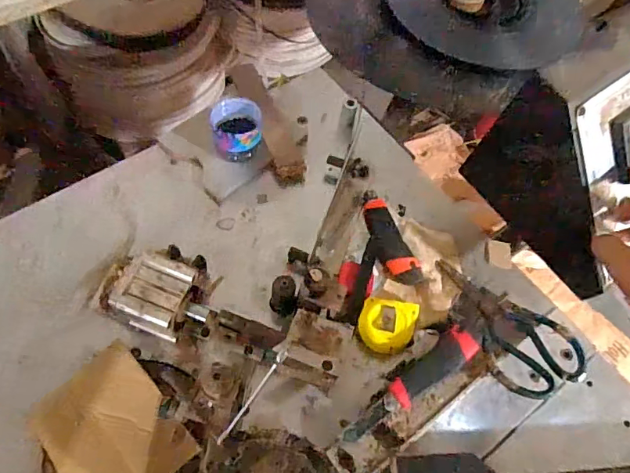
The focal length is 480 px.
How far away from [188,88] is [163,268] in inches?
48.90

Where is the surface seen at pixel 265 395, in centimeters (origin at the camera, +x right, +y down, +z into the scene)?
(-6.1, 19.5, 58.5)

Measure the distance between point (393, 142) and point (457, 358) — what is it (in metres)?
0.38

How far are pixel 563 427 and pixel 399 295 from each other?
0.26m

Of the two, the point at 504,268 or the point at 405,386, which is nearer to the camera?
the point at 405,386

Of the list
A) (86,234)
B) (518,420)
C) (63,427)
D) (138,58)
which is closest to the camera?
(63,427)

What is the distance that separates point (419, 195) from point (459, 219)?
72mm

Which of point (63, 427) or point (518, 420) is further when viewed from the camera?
point (518, 420)

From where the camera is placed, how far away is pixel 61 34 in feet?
4.28

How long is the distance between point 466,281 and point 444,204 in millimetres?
139

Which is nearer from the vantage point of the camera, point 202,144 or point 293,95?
point 202,144

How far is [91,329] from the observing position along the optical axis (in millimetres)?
688

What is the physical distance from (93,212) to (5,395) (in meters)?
0.28

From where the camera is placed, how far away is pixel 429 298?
0.67m

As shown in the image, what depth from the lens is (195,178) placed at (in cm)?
73.1

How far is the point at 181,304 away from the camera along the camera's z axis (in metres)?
0.57

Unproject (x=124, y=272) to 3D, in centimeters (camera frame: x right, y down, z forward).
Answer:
(-23.2, 4.4, 57.0)

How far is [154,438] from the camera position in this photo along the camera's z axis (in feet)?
1.81

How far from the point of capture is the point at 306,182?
0.77 m

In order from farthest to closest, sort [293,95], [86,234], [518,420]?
1. [293,95]
2. [86,234]
3. [518,420]

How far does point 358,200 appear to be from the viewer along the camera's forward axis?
73.8 centimetres

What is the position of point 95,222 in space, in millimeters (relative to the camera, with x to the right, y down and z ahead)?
(-336, -21, 716)

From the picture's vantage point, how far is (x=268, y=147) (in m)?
0.77
